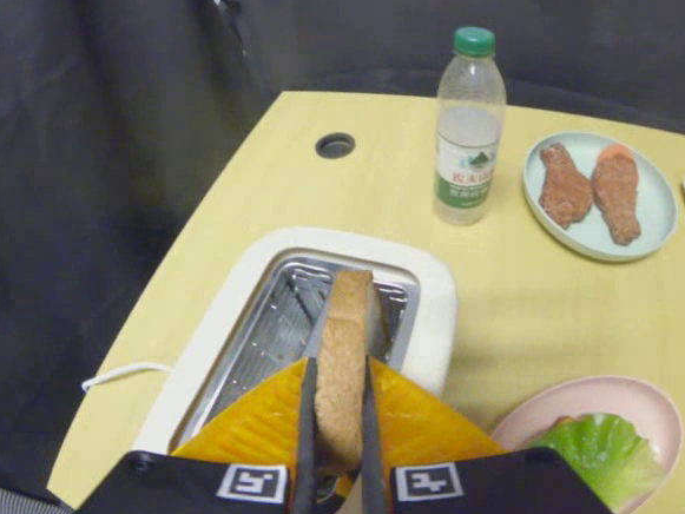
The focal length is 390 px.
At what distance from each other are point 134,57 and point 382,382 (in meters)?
0.670

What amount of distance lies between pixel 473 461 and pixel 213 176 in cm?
78.1

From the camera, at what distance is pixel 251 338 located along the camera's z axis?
202 millimetres

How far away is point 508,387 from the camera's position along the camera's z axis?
0.313 metres

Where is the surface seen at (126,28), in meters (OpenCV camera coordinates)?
(-0.362, -0.413, 0.453)

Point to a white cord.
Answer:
(143,366)

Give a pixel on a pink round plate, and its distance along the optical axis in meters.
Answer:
(643, 402), 0.247 meters

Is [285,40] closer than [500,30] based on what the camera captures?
No

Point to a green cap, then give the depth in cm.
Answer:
[475, 44], 24.3 cm

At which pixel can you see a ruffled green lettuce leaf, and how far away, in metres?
(600, 455), 0.228 metres

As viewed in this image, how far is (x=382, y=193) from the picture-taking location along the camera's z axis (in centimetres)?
48.3

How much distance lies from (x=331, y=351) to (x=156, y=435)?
0.105 m

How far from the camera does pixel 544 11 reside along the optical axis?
45.2 cm

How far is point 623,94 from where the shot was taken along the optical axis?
524 millimetres

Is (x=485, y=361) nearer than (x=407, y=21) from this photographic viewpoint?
Yes

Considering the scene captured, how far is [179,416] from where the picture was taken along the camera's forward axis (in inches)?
6.14

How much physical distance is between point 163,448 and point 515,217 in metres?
0.430

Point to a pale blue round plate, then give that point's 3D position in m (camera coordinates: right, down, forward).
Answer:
(650, 225), at (0.373, -0.029, 0.360)

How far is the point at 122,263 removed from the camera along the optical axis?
62.4 centimetres

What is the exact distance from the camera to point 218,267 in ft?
1.469

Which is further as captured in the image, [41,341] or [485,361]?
[41,341]

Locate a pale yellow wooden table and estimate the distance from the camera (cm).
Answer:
[595, 325], 32.7 cm

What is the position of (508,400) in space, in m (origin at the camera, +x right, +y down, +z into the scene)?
(0.147, 0.153, 0.306)
